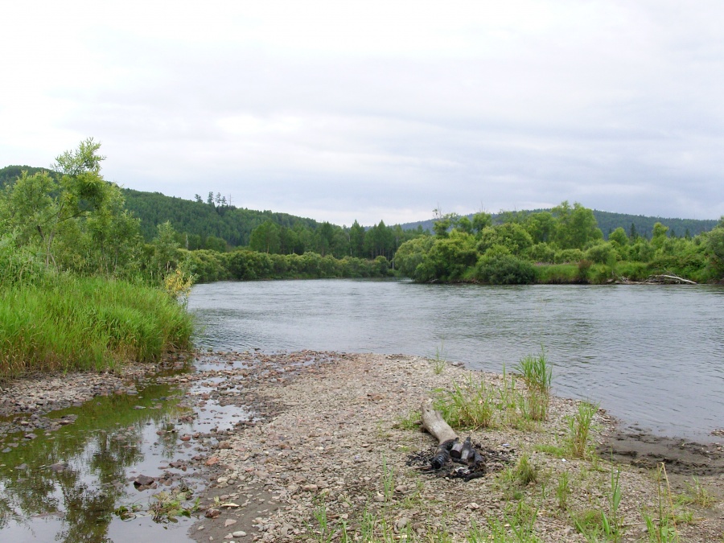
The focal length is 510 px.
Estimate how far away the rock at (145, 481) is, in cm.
782.0
